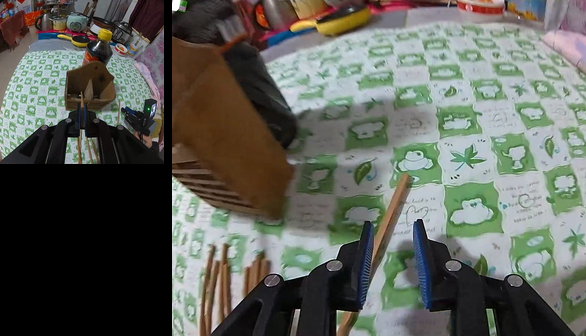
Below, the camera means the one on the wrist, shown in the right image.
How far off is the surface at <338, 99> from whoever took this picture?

Looks like 10.0 in.

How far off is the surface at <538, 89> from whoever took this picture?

Looks like 7.7 in.

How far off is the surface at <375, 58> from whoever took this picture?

Looks like 11.7 in.

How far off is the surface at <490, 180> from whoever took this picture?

Looks like 5.9 in.

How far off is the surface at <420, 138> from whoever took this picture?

Looks like 7.5 in.

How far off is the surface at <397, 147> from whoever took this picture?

Looks like 7.5 in.

